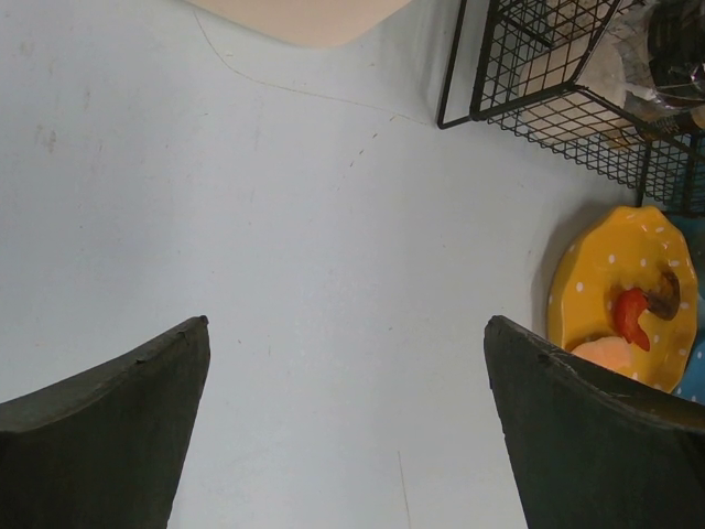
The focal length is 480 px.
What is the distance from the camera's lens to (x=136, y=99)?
257mm

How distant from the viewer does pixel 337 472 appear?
0.322m

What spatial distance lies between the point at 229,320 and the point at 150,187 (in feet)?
0.289

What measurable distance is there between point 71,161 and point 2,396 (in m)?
0.124

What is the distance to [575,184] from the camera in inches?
16.26

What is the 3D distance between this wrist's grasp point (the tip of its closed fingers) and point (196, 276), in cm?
15.4

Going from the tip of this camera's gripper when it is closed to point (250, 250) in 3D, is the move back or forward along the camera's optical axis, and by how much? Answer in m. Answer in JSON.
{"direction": "forward", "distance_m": 0.139}

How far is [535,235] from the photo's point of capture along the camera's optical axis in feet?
1.292

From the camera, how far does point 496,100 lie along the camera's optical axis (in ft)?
1.111

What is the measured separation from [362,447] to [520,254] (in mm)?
197

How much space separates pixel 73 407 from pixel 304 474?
259 mm

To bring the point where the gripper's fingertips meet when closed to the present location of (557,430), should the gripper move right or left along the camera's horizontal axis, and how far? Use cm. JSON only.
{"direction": "right", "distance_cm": 4.4}

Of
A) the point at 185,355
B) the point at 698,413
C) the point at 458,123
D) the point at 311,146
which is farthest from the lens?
the point at 458,123

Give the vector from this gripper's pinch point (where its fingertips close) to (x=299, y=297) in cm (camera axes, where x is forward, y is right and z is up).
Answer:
(15.4, -3.2, -0.2)

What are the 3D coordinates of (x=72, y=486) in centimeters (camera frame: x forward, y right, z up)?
(7.5, -4.5, -3.6)

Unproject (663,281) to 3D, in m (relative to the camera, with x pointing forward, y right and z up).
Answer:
(0.456, 0.301, -0.017)

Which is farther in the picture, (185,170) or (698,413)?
(185,170)

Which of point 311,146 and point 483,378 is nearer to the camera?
point 311,146

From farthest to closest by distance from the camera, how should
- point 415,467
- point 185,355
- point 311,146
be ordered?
1. point 415,467
2. point 311,146
3. point 185,355

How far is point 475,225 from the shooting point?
36.5 cm

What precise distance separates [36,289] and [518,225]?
13.11 inches

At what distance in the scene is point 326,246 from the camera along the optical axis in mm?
310

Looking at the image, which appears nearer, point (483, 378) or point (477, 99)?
point (477, 99)

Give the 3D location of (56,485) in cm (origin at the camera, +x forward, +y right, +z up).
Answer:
(7.2, -4.5, -3.4)

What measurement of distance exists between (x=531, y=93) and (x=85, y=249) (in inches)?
10.74

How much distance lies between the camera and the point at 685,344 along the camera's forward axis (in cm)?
46.0

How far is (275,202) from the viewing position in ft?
0.965
